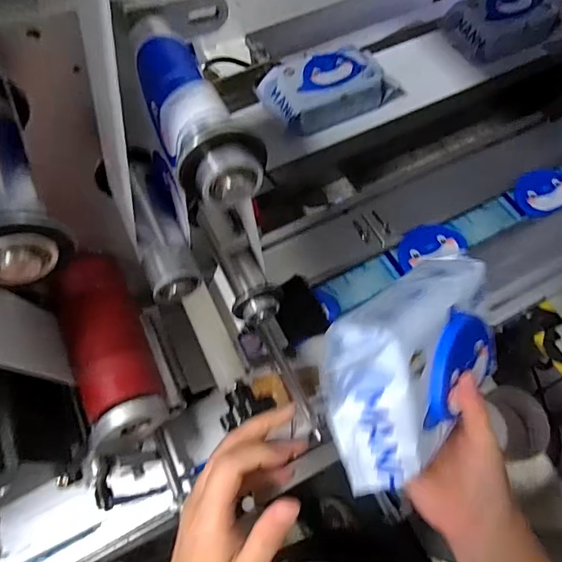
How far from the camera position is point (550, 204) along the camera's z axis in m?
0.597

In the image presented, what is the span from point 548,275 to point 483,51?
1.454 ft

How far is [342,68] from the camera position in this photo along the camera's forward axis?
710mm

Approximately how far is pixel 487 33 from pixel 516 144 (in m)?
0.219

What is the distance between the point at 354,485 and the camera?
1.030 ft

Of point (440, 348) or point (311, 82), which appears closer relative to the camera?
point (440, 348)

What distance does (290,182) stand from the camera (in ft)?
2.588

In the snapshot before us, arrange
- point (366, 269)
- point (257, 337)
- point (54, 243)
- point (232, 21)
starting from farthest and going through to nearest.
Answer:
point (232, 21) > point (366, 269) > point (257, 337) > point (54, 243)

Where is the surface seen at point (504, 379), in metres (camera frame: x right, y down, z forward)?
(0.504, 0.222, 0.971)

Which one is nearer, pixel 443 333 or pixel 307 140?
pixel 443 333

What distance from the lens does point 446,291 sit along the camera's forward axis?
0.331m

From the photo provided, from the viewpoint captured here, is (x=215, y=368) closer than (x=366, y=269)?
Yes

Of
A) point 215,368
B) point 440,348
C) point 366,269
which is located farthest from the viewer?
point 366,269

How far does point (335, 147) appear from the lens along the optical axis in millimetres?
756

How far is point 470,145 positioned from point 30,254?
70.8cm

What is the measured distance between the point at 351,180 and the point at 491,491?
0.563 meters

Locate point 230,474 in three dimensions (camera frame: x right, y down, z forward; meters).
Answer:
(-0.029, 0.118, 0.275)

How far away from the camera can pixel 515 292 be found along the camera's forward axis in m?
0.562

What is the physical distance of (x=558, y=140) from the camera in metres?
0.669

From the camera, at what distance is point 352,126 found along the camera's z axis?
74.7cm

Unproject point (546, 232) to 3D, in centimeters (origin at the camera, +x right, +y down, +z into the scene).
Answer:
(36.4, -6.6, 58.4)

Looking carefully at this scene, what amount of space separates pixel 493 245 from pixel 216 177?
19.88 inches

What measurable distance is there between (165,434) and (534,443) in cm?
43.8
